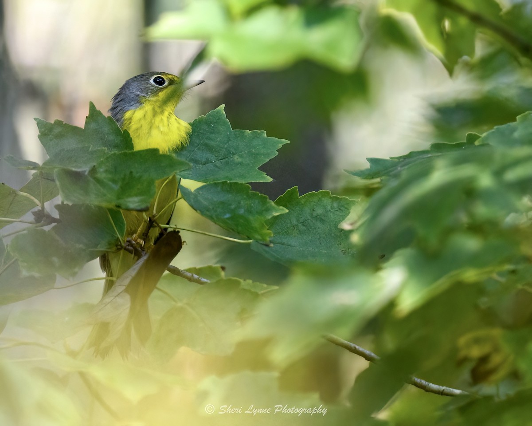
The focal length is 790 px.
The distance between the lens and the small bird located at x=157, y=133 is 37.7 cm.
Judging from the image, the small bird located at x=157, y=133 is about 13.4 cm long.
